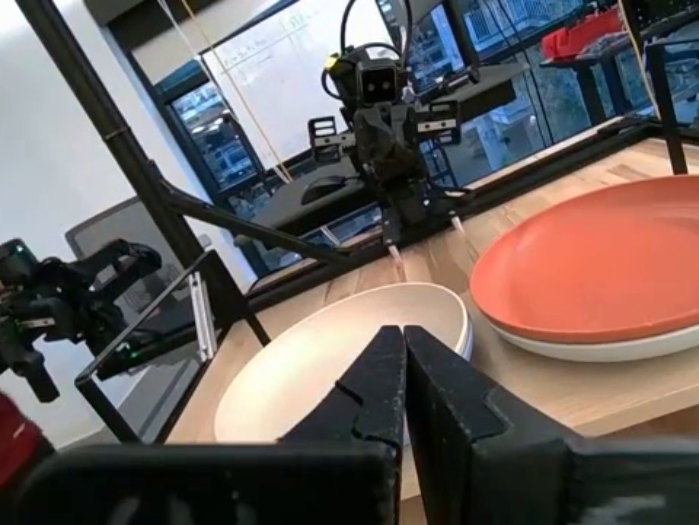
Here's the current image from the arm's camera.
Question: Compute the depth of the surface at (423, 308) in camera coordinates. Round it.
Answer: 39 centimetres.

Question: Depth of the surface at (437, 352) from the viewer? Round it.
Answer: 9 centimetres.

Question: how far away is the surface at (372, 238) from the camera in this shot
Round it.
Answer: 82 centimetres.

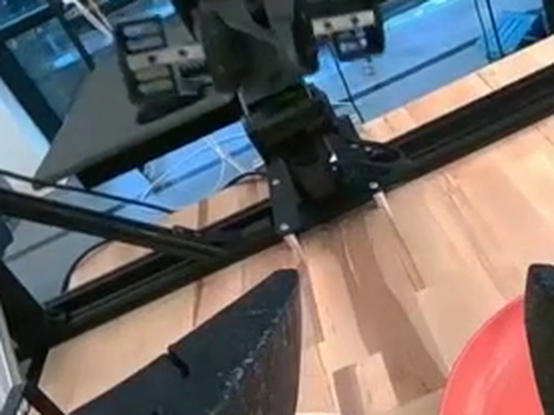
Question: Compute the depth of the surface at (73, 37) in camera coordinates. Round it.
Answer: 335 centimetres.

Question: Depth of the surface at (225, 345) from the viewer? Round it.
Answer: 8 centimetres.

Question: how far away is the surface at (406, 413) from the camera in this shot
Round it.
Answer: 41 centimetres.

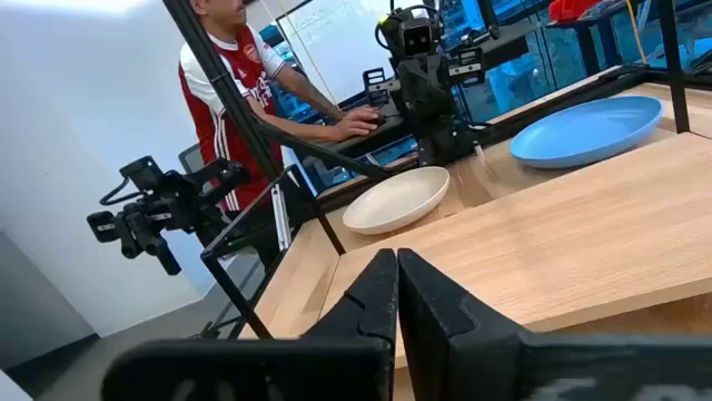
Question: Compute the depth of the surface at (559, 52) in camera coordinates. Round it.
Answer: 297 centimetres.

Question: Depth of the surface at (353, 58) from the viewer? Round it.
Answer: 313 centimetres.

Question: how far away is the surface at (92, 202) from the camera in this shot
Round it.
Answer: 270 centimetres.

